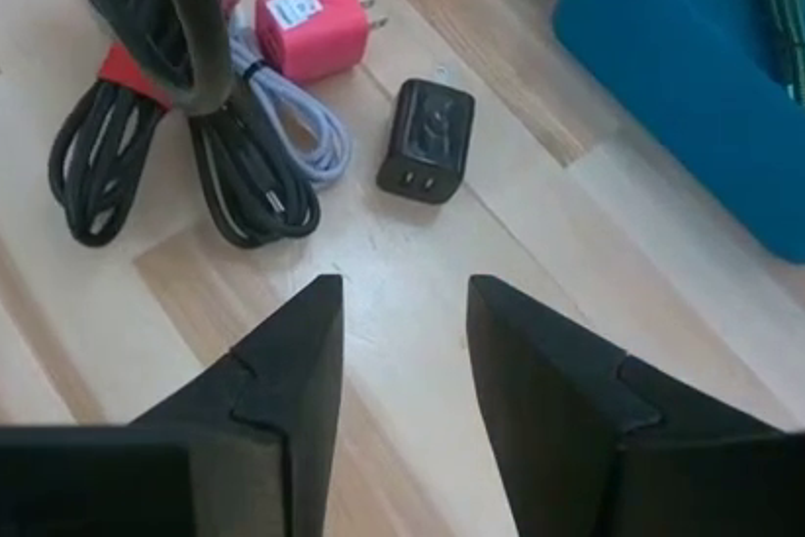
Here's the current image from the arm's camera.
1. After a quarter turn clockwise of the image, which of the black plug or the pink charger lies closer to the right edge?
the pink charger
2. Printing this photo line by line beginning at the top, would the pink charger start printing earlier than the black plug?
yes
